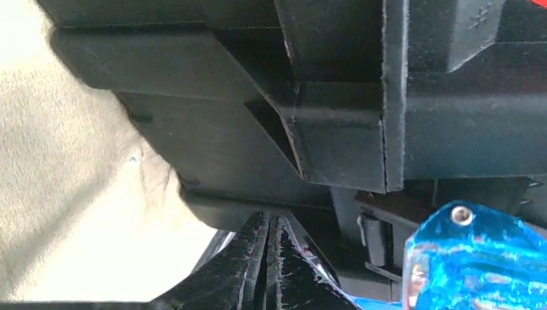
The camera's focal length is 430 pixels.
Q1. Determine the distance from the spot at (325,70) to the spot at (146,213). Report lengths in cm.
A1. 13.7cm.

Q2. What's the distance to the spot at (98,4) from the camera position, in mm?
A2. 110mm.

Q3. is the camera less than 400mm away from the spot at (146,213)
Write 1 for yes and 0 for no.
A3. 1

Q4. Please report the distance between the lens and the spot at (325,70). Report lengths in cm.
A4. 7.8cm.

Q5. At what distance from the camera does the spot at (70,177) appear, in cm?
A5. 14.7cm.

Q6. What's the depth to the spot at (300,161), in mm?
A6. 97mm.

